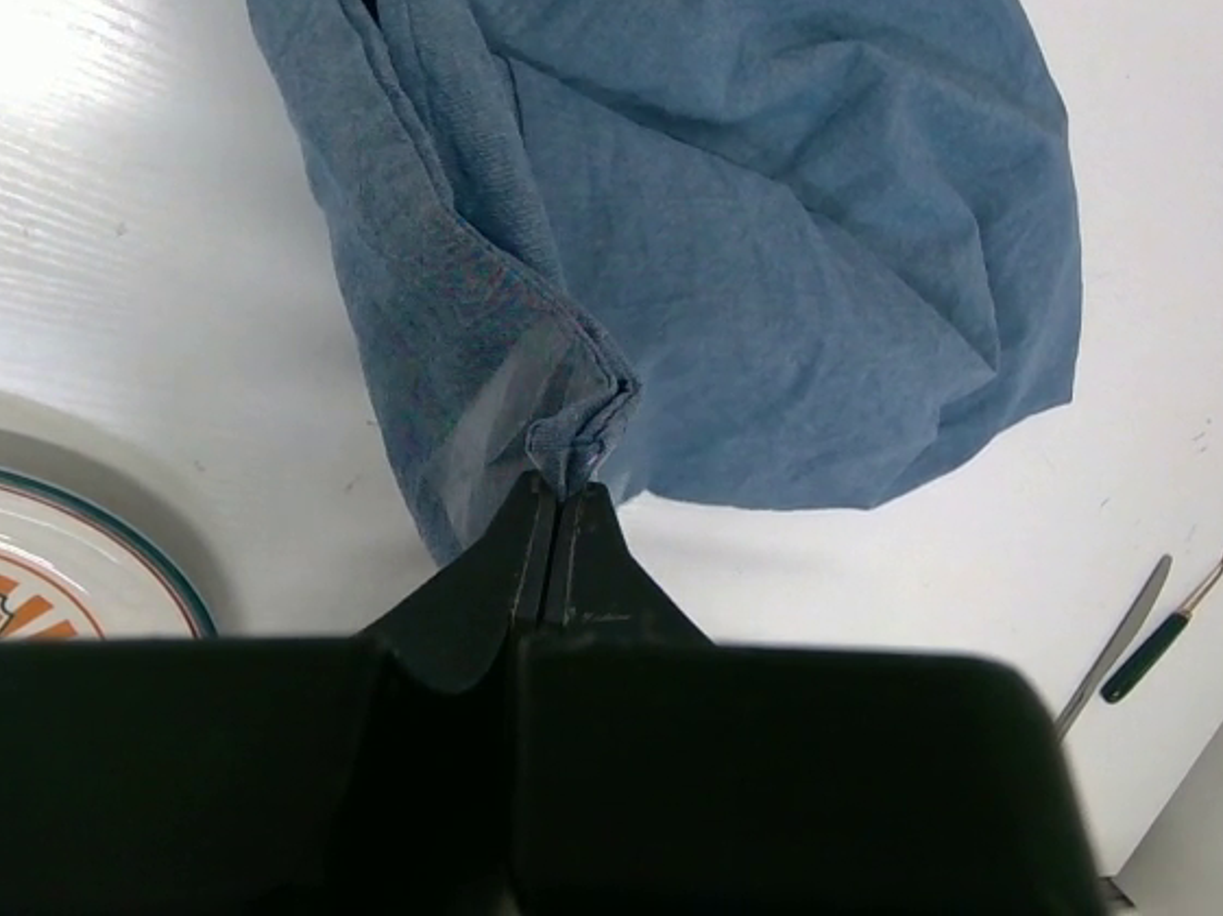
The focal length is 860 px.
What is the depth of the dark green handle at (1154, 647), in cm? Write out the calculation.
True span ~ 8.4 cm
Edges: (1105, 700), (1184, 616)
Span in the image = sqrt((1184 - 1105)**2 + (700 - 616)**2) = 115 px
Depth = focal length * true span / span in the image = 860 * 8.4 / 115 = 62.8 cm
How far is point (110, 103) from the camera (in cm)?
23.8
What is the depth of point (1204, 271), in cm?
46.7
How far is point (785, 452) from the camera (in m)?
0.358
